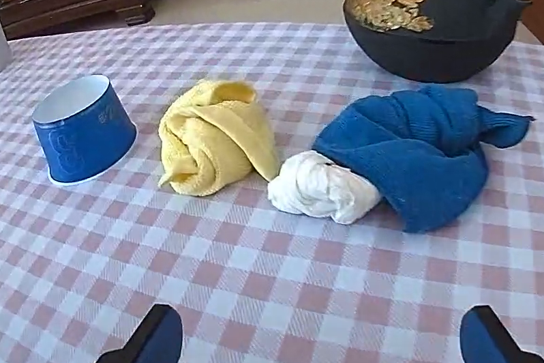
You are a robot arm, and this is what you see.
Which item is bigger in physical size, the yellow cloth @ (x=217, y=140) or the white crumpled wad?
=> the yellow cloth
In camera-relative terms, what left/right, up/down and forward/back movement carries the white crumpled wad @ (x=322, y=191) to the position of the yellow cloth @ (x=217, y=140)?
=> left 6.2 centimetres / up 3.1 centimetres / forward 3.2 centimetres
Imagine someone sliding the yellow cloth @ (x=217, y=140) over to the blue cloth @ (x=418, y=150). Right or left, in the image?
=> right
Using the black iron kettle as the origin, is the blue cloth @ (x=418, y=150) up or down along the image's vertical axis?
=> down
